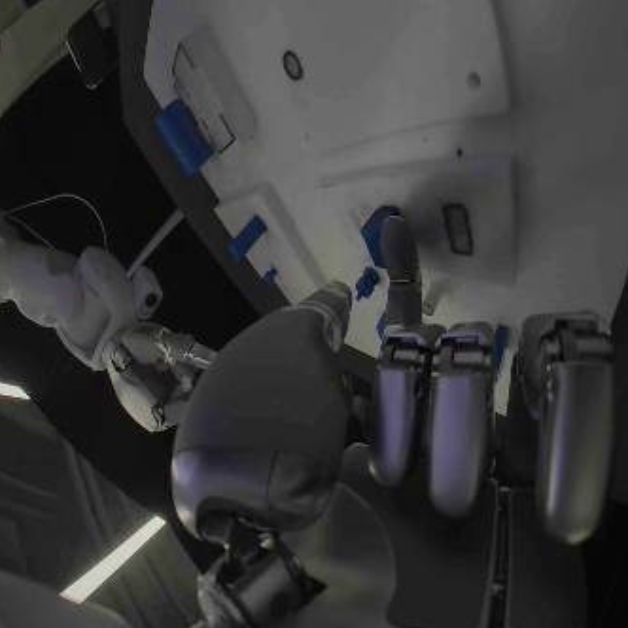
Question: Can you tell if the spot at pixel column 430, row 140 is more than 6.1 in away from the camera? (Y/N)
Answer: N

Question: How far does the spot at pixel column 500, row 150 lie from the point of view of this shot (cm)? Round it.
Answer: 7 cm

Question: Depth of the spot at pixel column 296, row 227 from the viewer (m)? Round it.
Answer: 0.23 m

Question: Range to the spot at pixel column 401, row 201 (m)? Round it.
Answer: 0.11 m

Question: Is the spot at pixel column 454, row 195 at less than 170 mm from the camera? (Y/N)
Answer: Y

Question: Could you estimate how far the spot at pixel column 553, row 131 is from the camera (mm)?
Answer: 51 mm

